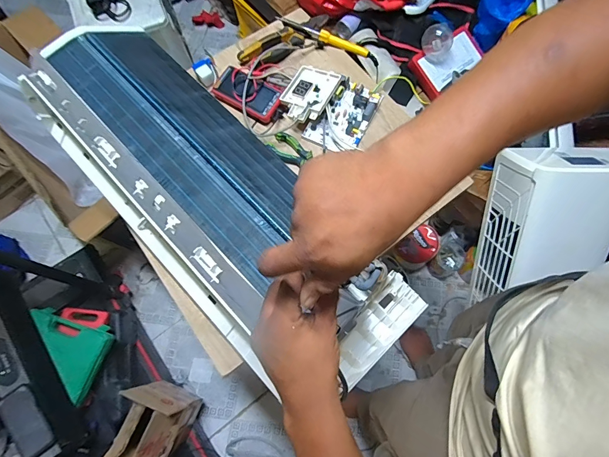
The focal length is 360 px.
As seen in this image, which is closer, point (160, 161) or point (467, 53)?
point (160, 161)

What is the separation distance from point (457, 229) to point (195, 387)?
111.7cm

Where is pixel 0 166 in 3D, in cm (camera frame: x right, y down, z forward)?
(-108.6, -22.3, 138.1)

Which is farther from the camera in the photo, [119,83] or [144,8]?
[144,8]

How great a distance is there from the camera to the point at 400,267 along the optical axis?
1.356 metres

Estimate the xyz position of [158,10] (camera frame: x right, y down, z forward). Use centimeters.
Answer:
(-45.1, -68.3, 116.0)

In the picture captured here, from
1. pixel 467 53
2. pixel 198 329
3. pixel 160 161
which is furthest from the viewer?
pixel 467 53

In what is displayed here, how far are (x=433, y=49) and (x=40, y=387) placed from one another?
1.463 m

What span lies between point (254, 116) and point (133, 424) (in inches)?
34.31

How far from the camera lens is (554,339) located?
31.0cm

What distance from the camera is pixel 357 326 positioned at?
62.0cm

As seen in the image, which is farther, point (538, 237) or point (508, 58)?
point (538, 237)

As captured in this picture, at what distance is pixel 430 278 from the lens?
4.477 ft

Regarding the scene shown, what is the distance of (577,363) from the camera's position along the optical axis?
0.276 m

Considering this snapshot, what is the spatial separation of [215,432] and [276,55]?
1.181 meters

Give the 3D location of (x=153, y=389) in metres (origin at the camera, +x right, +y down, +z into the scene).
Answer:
(-0.442, 0.475, 1.098)

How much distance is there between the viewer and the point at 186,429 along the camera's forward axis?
119.3 centimetres

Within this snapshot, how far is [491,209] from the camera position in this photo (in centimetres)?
95.8

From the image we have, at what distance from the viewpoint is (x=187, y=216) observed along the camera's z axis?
54.3 centimetres

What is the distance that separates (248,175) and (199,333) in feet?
0.954

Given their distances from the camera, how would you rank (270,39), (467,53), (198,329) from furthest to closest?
(467,53)
(270,39)
(198,329)

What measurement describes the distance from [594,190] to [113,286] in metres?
1.465

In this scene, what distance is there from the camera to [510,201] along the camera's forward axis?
872 millimetres
